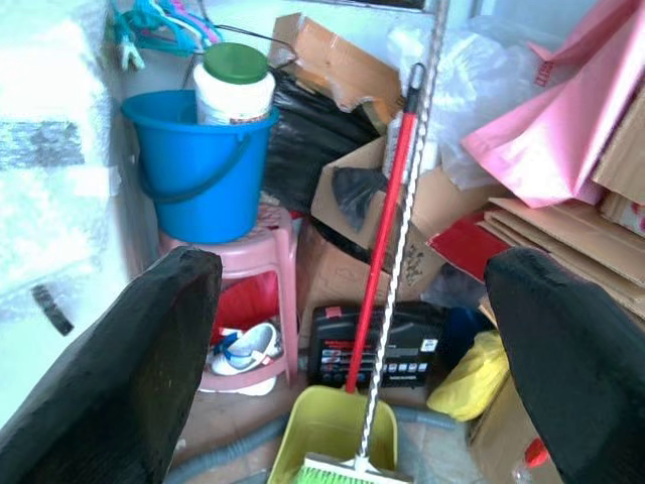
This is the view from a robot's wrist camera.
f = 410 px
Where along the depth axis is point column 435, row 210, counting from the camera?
Around 76.2 centimeters.
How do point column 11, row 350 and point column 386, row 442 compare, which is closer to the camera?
Point column 11, row 350 is closer to the camera.
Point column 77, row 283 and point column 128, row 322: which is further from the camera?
That would be point column 77, row 283.
